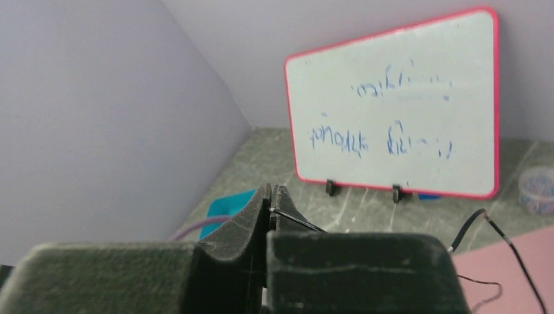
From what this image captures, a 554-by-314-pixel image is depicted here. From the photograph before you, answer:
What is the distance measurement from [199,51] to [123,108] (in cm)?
28.7

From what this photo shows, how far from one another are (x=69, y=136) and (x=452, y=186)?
0.81m

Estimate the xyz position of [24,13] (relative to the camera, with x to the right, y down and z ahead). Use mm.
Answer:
(-521, -296, 623)

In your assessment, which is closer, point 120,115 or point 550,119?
point 550,119

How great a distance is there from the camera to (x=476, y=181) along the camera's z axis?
477 millimetres

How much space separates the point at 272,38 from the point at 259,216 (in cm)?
68.4

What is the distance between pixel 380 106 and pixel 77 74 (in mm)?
681

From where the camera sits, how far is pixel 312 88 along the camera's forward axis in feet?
2.17

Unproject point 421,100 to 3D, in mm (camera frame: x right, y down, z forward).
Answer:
(253, -99, 512)

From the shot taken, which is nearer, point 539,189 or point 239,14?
point 539,189

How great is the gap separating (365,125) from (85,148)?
650 mm

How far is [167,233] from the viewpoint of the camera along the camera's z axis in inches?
34.82

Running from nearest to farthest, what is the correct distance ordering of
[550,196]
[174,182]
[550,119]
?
[550,196] → [550,119] → [174,182]

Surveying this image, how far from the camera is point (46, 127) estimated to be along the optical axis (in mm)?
663

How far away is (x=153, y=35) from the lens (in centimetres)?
81.1

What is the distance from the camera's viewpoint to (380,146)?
58.0 cm

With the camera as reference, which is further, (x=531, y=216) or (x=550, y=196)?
(x=531, y=216)

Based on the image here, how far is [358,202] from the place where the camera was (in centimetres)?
63.9

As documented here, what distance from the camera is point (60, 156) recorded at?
0.69 metres

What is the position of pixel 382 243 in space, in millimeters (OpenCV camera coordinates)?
(12, 10, 33)

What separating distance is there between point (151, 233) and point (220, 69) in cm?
52.5

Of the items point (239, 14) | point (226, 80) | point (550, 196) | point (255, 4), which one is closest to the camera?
point (550, 196)

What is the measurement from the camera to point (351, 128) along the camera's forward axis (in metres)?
0.61
